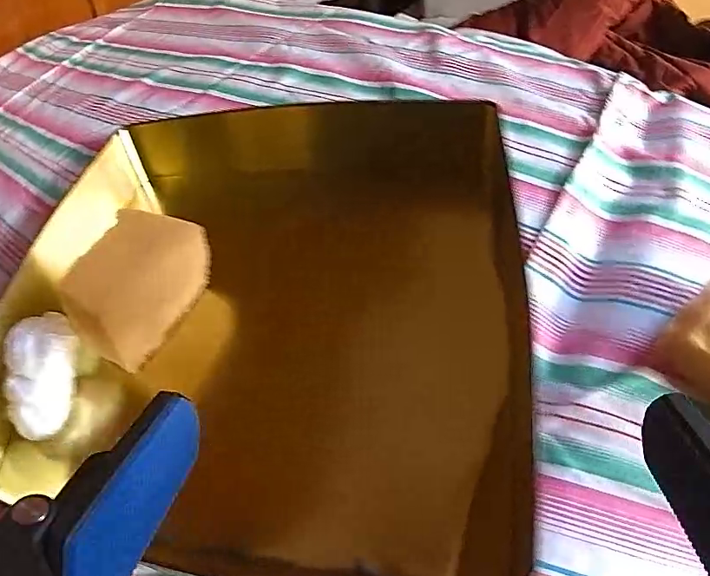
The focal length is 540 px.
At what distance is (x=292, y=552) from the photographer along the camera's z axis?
0.211m

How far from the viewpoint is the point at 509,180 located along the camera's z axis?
0.260 meters

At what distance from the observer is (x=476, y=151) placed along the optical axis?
333 mm

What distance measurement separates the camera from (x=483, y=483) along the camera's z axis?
0.219 meters

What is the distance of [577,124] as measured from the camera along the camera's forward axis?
37.2cm

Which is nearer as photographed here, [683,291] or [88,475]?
[88,475]

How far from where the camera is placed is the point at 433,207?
332 mm

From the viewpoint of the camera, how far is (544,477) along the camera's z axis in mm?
214

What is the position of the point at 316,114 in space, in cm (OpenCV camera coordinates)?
(-2.7, -11.4, 34.3)

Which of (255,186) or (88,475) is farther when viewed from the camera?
(255,186)

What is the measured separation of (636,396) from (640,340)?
35 millimetres

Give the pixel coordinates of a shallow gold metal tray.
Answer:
[509,327]

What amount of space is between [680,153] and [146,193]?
16.19 inches

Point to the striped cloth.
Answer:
[640,223]

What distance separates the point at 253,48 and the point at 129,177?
0.812 feet

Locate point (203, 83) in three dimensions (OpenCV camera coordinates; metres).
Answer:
(-0.159, -0.204, 0.504)

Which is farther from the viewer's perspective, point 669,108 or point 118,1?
point 118,1

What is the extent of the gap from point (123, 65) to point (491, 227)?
20.37 inches

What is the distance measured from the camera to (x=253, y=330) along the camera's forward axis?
0.291 m
